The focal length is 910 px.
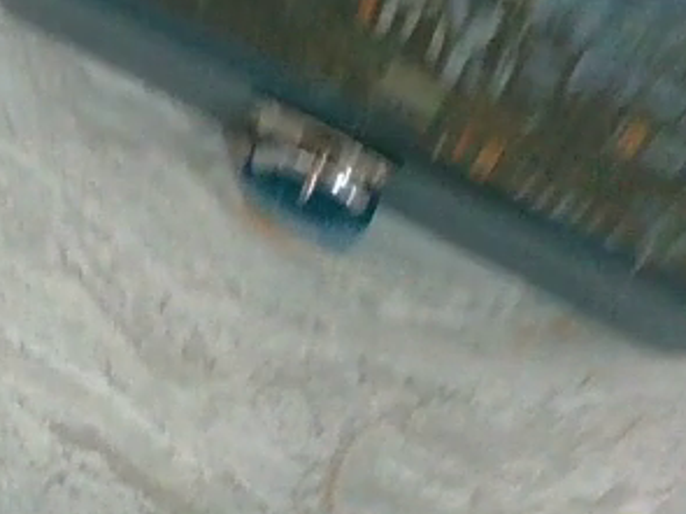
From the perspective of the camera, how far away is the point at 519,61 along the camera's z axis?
11.3cm

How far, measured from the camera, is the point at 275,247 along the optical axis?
0.19 metres

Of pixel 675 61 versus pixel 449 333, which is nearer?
pixel 675 61

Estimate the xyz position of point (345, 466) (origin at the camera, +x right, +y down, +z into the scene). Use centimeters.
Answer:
(0.0, 4.2, 18.4)

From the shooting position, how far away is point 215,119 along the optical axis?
18.6cm

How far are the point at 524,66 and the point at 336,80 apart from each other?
0.02 meters

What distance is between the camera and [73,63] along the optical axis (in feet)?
0.61

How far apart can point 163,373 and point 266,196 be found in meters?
0.04

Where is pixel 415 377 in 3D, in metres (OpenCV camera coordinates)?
(0.014, 0.024, 0.186)

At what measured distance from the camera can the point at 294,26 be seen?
11.2 centimetres

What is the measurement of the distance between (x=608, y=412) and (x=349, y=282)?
0.06 metres

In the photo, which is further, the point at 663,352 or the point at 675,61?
the point at 663,352

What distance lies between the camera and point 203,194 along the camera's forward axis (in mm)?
186

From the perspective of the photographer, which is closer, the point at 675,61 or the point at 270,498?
the point at 675,61

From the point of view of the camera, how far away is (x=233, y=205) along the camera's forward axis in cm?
18.6

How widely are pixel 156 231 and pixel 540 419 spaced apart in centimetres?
8.6

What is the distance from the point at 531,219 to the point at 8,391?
0.12 m

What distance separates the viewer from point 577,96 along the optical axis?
0.372ft

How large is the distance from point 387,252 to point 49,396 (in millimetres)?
75

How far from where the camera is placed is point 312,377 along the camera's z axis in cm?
18.5

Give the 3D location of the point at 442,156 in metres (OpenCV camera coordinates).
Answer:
(0.012, -0.012, 0.112)
